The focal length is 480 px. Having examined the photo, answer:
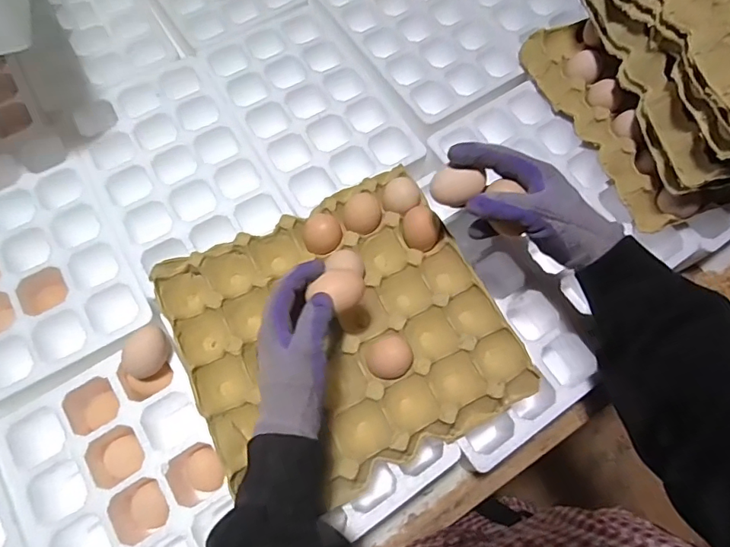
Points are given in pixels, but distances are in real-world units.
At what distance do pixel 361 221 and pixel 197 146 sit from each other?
24.3 centimetres

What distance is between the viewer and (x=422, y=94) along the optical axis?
62.8 cm

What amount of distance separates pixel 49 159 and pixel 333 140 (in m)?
0.34

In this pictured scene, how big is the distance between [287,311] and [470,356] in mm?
191

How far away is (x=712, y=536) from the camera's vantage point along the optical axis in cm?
33.4

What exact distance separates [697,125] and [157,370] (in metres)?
0.58

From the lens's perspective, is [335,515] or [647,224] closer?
[335,515]

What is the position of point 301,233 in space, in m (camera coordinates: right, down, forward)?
(-0.067, -0.042, 0.505)

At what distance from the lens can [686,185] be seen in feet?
1.56

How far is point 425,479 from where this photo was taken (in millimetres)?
451

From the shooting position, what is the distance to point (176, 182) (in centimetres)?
57.5

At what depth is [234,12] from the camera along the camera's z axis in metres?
0.68

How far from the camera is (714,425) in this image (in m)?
0.33

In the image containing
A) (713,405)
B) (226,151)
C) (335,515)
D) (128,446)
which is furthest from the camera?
(226,151)

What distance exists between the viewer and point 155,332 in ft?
1.57

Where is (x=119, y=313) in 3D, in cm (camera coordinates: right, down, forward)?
(-26.3, 4.3, 51.4)

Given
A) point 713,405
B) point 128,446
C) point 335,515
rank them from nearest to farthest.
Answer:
point 713,405, point 335,515, point 128,446

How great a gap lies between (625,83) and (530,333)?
0.993 feet

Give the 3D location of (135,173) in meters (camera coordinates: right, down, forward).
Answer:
(-0.277, -0.121, 0.575)

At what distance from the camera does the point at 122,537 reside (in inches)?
17.76

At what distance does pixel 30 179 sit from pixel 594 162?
2.248 feet

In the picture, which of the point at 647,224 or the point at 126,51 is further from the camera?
the point at 126,51
